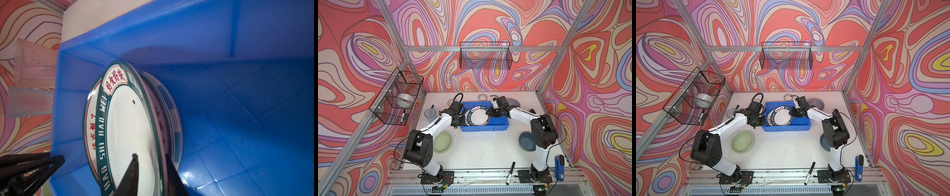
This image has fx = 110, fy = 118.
What is the lateral distance, with direction, from the gripper tips to the blue-and-white striped plate at pixel (177, 132) in cm? Leave out the unit. Positive means right.
3.2
